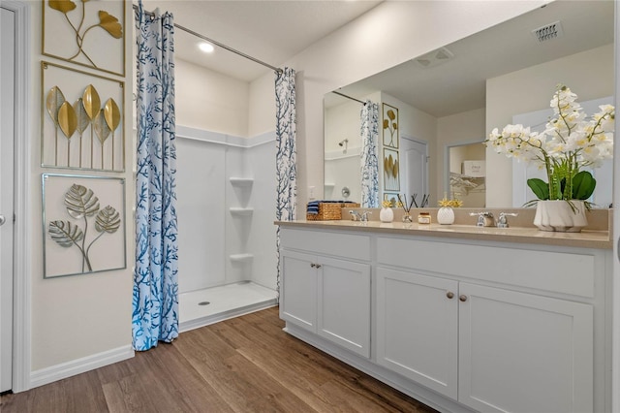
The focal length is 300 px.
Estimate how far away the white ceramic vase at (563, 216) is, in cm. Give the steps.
Edges: (534, 217), (586, 217)
Actual span ≈ 23.7 cm
Span in pixels = 586 − 534 = 52 px
Distance = focal length × actual span ÷ span in pixels = 300 × 23.7 ÷ 52 = 136.7 cm
